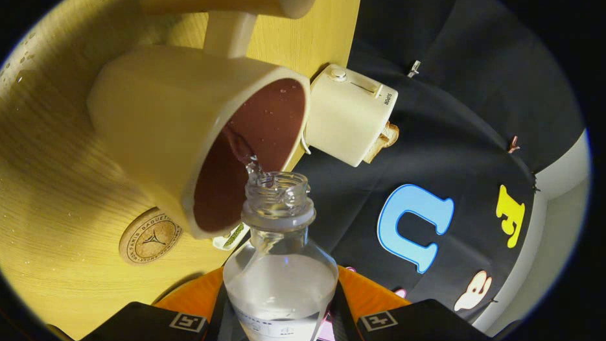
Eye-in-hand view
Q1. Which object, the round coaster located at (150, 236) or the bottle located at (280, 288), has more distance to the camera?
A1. The round coaster is farther.

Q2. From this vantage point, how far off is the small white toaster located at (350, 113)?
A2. 35.3 centimeters or so.

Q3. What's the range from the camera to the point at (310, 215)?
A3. 9.1 centimeters.

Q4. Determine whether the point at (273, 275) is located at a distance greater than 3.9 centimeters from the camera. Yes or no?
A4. Yes

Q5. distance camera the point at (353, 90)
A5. 34.9 centimeters, roughly.

